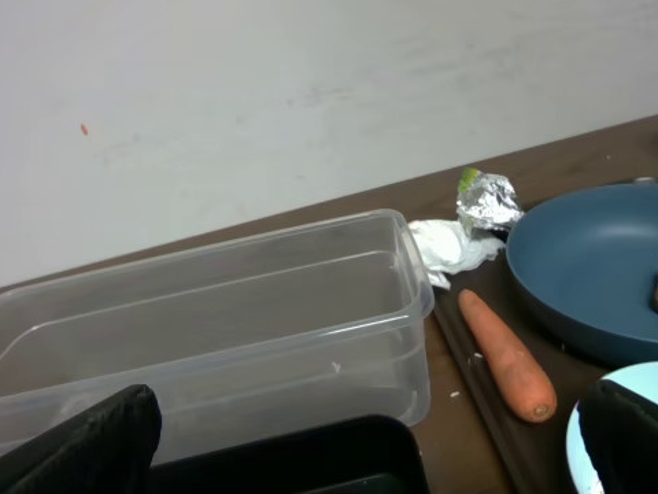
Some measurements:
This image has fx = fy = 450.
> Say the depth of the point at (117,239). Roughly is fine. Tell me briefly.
About 0.62 meters from the camera.
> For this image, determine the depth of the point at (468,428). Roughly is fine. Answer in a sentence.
That's 0.26 meters.
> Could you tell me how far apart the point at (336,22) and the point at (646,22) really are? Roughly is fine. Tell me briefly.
Roughly 0.42 meters.
